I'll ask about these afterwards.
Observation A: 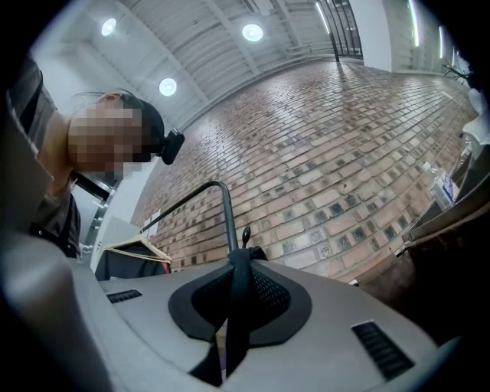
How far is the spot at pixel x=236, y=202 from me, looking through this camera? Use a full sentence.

The distance between the camera and the spot at pixel x=236, y=202 comes out to 65.5cm.

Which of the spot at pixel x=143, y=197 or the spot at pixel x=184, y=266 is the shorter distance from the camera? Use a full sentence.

The nearer to the camera, of the spot at pixel x=143, y=197 and the spot at pixel x=184, y=266, is the spot at pixel x=184, y=266.

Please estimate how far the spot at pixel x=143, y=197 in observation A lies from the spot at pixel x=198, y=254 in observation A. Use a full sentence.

The direct distance between the spot at pixel x=143, y=197 in observation A and the spot at pixel x=198, y=254 in observation A works out to 224.8cm.

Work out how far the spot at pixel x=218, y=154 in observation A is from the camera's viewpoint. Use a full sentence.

From where the picture was taken, the spot at pixel x=218, y=154 in observation A is about 106.7cm away.

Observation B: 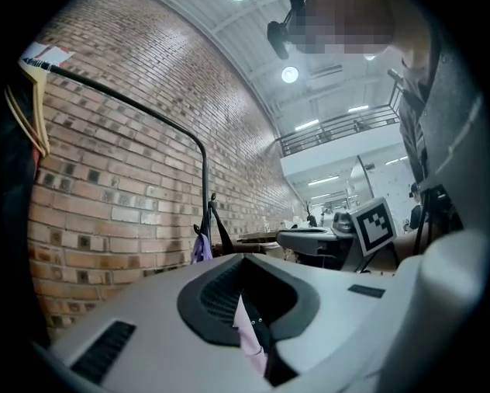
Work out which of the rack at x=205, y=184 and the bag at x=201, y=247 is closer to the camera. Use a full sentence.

Of the rack at x=205, y=184 and the bag at x=201, y=247, the shallower in depth is the bag.

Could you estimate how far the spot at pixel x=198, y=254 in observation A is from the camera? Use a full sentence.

The camera is separated from the spot at pixel x=198, y=254 in observation A by 60.5cm.

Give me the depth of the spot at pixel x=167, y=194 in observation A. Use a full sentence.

From where the picture was taken, the spot at pixel x=167, y=194 in observation A is about 123.8cm away.

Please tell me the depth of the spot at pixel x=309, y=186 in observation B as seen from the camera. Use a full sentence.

Looking through the camera, the spot at pixel x=309, y=186 in observation B is about 472.8cm away.

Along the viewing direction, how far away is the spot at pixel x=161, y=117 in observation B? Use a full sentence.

Looking through the camera, the spot at pixel x=161, y=117 in observation B is about 36.0cm away.

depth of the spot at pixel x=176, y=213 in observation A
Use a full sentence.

The range from the camera to the spot at pixel x=176, y=213 in observation A is 93.7cm.

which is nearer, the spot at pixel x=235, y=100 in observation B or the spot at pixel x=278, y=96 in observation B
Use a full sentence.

Between the spot at pixel x=235, y=100 in observation B and the spot at pixel x=278, y=96 in observation B, the one more in the foreground is the spot at pixel x=235, y=100 in observation B.

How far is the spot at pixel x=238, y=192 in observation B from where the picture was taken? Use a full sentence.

In camera coordinates, the spot at pixel x=238, y=192 in observation B has a depth of 112.1cm.

